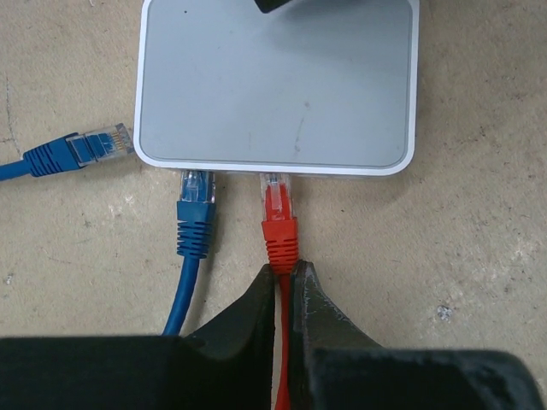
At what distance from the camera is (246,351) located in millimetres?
69

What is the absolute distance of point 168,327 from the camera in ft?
0.492

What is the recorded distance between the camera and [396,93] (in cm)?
12.7

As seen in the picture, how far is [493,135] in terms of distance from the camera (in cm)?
14.1

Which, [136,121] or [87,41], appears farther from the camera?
[87,41]

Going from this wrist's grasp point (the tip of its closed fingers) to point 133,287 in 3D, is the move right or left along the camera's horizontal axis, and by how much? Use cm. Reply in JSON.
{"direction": "left", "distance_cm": 6.7}

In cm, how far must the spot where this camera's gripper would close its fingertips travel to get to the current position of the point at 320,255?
1.4

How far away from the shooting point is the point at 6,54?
178mm

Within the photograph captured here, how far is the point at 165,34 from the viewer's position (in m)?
0.140

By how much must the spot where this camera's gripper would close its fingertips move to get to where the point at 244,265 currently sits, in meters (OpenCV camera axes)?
(-0.019, 0.000, 0.008)

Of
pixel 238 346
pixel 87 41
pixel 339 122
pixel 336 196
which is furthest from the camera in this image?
pixel 87 41

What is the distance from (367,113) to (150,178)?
96mm

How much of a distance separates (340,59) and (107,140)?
3.81 inches

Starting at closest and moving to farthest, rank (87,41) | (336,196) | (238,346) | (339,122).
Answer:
1. (238,346)
2. (339,122)
3. (336,196)
4. (87,41)

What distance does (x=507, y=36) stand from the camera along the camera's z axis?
0.142 meters

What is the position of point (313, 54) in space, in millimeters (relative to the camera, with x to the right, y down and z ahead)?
(15, -54, 131)

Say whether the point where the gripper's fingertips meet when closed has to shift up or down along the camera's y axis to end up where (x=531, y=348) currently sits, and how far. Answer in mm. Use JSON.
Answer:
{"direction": "down", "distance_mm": 32}

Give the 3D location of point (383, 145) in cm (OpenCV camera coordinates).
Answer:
(3.9, -2.1, 12.7)

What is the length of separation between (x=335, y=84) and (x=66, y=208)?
0.128 m

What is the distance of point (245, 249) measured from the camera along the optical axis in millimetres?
157

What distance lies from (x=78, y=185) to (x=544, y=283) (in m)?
0.201

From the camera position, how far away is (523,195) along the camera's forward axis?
0.139 metres

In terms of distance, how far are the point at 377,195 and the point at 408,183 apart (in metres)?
0.014

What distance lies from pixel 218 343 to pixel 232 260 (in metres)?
0.083

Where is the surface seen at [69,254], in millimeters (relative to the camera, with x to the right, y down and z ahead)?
(-89, 22, 169)

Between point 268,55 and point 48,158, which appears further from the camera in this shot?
point 48,158

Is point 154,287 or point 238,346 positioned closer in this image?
point 238,346
